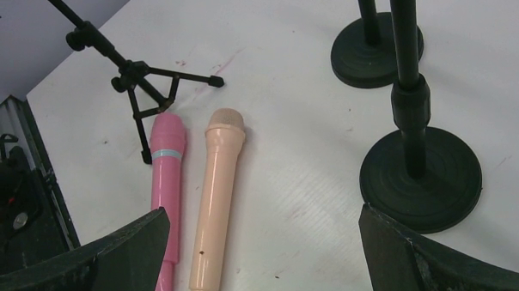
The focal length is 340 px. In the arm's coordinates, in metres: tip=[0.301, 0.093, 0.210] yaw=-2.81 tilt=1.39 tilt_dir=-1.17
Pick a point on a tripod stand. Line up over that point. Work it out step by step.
Tripod stand: at (87, 36)
Spot straight below the gripper: (346, 289)
Offset right in the picture ≈ -0.235 m
Offset up in the picture ≈ 0.263 m
Picture right, in the arm's axes = (cos(yaw), sin(yaw)) = (cos(-2.81), sin(-2.81)) = (-0.946, -0.326)
Picture up, in the arm's axes = (-sin(yaw), cos(yaw)) = (0.326, -0.946)
Move = offset right × picture right + offset up × picture up = -0.235 × (-0.946, -0.326) + 0.263 × (0.326, -0.946) = (0.308, -0.172) m
Goal = tip + move = (0.301, 0.093) + (0.308, -0.172) = (0.609, -0.079) m
Distance to move = √(0.308² + (-0.172)²) = 0.353 m
Lined up already (within 0.02 m)? 0.353 ≥ 0.02, so no
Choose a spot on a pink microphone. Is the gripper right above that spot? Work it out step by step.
Pink microphone: at (168, 129)
Spot straight below the gripper: (346, 289)
Offset right in the picture ≈ -0.203 m
Offset up in the picture ≈ 0.209 m
Picture right, in the arm's axes = (cos(yaw), sin(yaw)) = (cos(-2.81), sin(-2.81)) = (-0.946, -0.326)
Picture up, in the arm's axes = (-sin(yaw), cos(yaw)) = (0.326, -0.946)
Move = offset right × picture right + offset up × picture up = -0.203 × (-0.946, -0.326) + 0.209 × (0.326, -0.946) = (0.260, -0.132) m
Goal = tip + move = (0.301, 0.093) + (0.260, -0.132) = (0.561, -0.039) m
Distance to move = √(0.260² + (-0.132)²) = 0.292 m
Lined up (within 0.02 m)? 0.292 ≥ 0.02, so no
